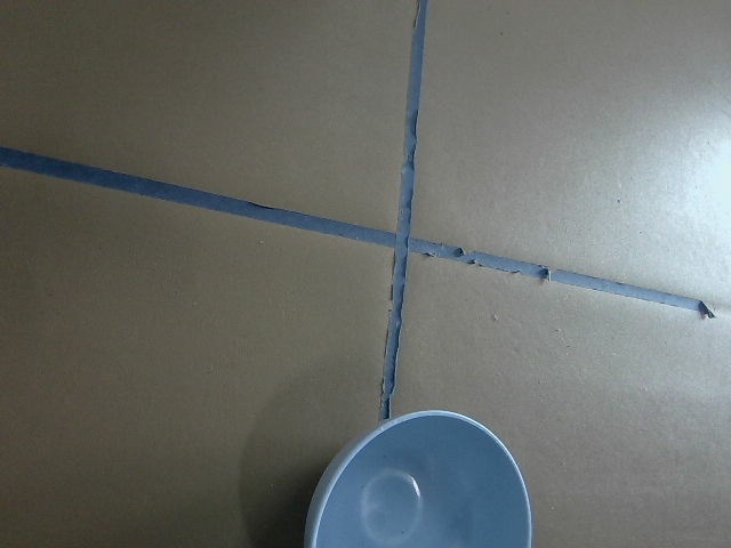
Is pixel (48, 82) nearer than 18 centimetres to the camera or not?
No

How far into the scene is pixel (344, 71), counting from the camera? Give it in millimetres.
360 millimetres

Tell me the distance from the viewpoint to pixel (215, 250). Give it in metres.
0.311 metres

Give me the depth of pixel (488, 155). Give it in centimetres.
40.1 centimetres

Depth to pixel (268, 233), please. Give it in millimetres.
326 millimetres

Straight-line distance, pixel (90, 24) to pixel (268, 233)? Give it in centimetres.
15.3 centimetres

